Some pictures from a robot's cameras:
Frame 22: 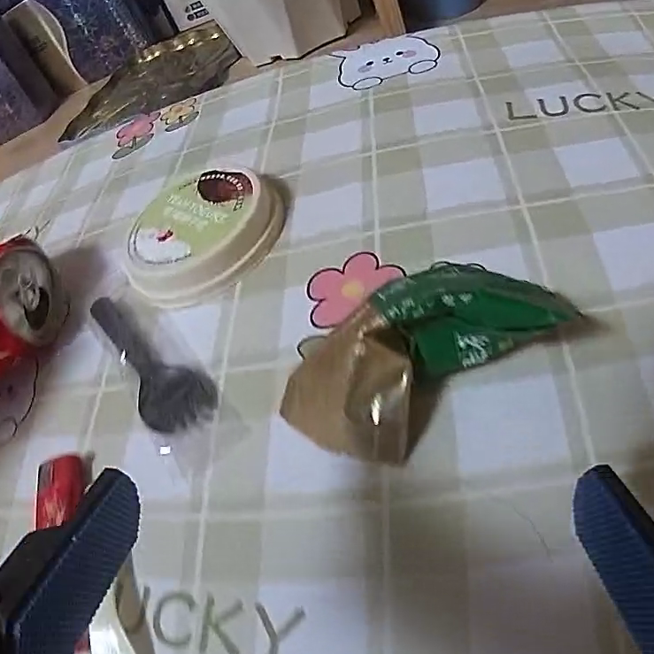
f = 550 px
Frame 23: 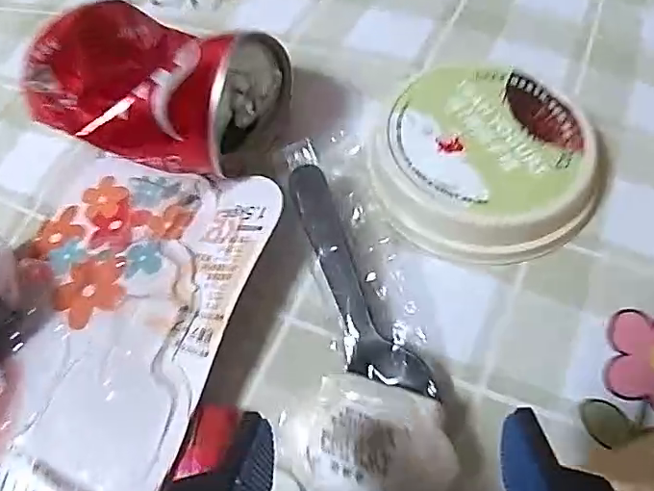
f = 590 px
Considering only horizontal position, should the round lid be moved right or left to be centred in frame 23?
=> Left
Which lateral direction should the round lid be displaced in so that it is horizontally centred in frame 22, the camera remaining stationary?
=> Right
